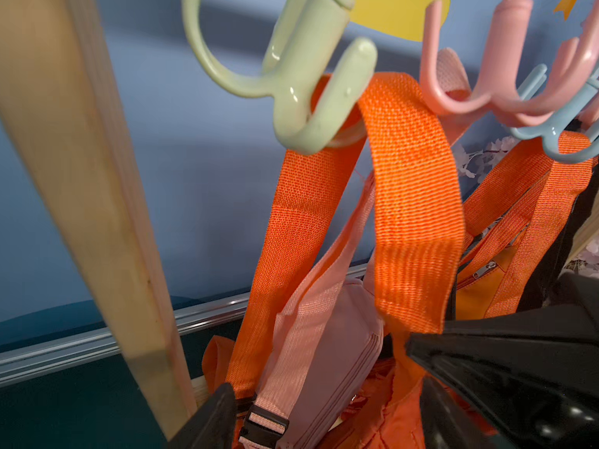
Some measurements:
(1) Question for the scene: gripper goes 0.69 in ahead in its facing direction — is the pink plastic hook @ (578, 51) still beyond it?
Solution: yes
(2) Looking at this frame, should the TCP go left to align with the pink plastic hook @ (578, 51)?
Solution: no
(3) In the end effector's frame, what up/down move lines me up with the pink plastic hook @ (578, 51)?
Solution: up 3.9 in
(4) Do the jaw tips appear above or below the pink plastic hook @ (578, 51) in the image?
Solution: below
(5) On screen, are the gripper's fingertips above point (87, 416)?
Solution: yes
